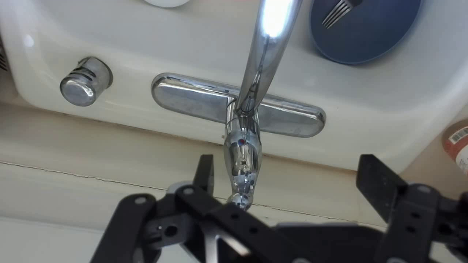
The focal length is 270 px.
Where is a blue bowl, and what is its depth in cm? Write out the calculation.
Location: (369, 36)
Edge pixels: (310, 32), (406, 32)
Apparent size = 406 − 310 = 96 px
Physical size ≈ 17.0 cm
Depth = focal length × physical size ÷ apparent size = 270 × 17.0 ÷ 96 = 47.8 cm
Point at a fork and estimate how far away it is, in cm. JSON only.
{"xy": [336, 14], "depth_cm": 48.1}
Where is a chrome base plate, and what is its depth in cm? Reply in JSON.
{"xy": [195, 99], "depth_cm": 37.9}
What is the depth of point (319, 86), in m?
0.369
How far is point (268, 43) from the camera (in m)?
0.214
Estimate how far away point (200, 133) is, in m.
0.420
